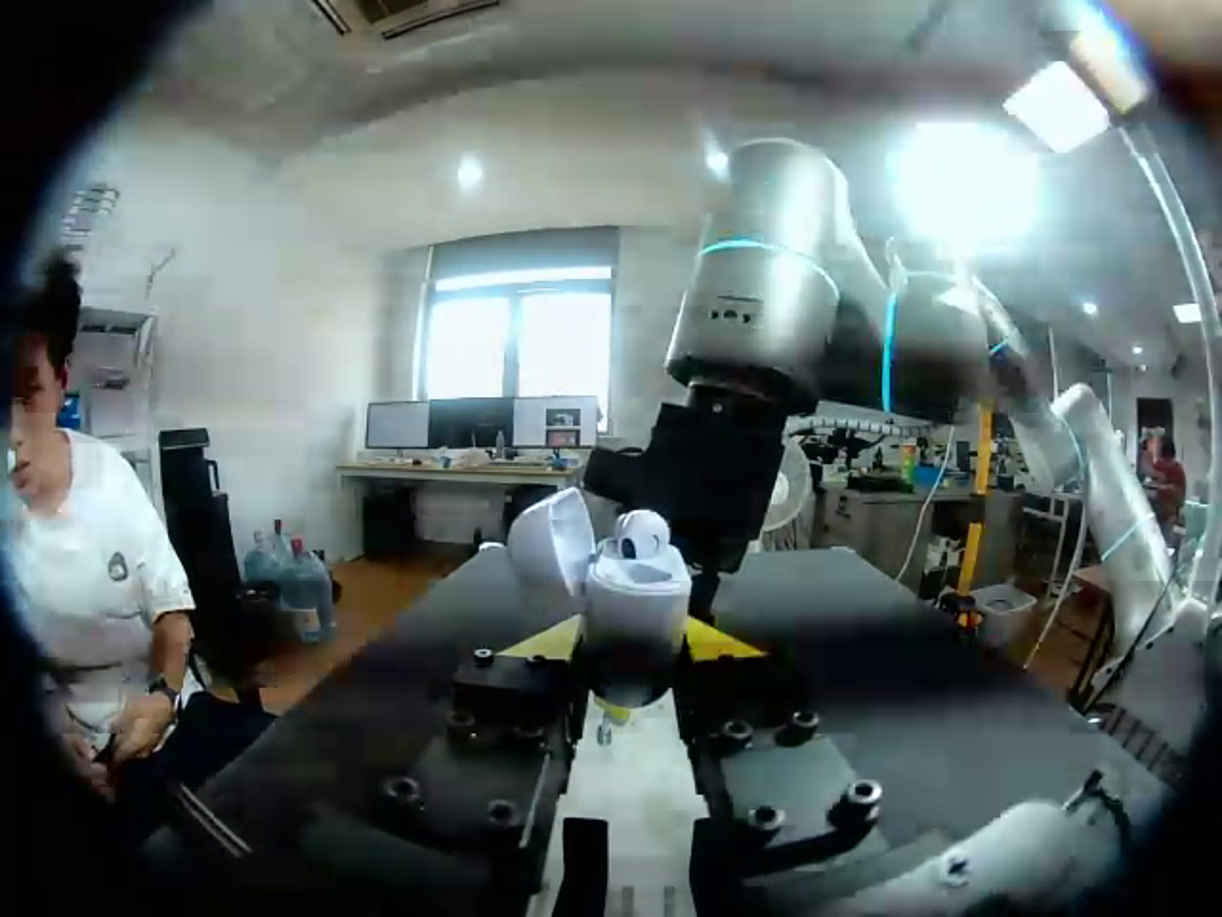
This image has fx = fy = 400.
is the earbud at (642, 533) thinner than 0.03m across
Yes.
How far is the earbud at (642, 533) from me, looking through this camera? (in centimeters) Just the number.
10.4
